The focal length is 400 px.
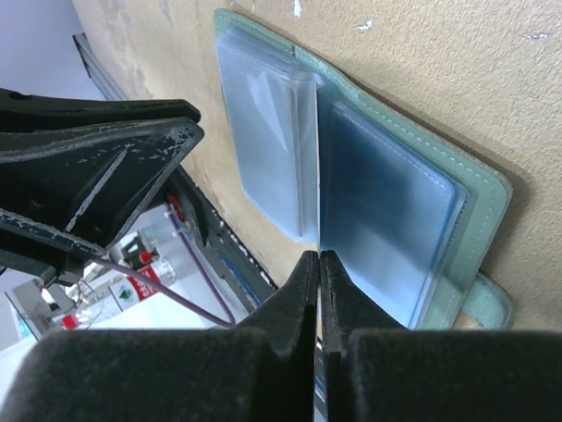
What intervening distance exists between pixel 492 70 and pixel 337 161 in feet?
0.23

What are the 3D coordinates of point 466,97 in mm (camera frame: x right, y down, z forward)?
(50, -30, 103)

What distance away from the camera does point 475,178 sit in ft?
0.34

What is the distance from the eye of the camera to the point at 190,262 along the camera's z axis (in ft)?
2.06

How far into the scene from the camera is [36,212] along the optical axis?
0.19m

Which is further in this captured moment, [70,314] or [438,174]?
[70,314]

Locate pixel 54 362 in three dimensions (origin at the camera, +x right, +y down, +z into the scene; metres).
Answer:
(-0.019, 0.013, 0.035)

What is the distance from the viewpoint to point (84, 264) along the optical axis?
21.3 centimetres

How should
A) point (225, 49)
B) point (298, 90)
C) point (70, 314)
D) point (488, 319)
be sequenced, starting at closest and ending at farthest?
point (488, 319) → point (298, 90) → point (225, 49) → point (70, 314)

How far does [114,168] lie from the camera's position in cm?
19.9

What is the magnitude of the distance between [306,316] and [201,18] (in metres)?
0.20

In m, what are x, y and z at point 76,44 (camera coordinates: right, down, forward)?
(-0.300, -0.245, 0.627)

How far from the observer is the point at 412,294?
0.485ft

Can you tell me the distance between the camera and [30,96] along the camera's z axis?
8.12 inches

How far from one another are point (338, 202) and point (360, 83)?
0.05m

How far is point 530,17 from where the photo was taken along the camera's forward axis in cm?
8.1

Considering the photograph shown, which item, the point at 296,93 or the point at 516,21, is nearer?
the point at 516,21

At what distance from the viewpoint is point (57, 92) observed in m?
0.66

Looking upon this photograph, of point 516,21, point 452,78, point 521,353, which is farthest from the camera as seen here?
point 452,78

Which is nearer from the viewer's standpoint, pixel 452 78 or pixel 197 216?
pixel 452 78

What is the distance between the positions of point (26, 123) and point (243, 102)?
0.334 ft

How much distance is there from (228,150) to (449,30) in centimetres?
20.2

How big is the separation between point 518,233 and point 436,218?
0.02 m
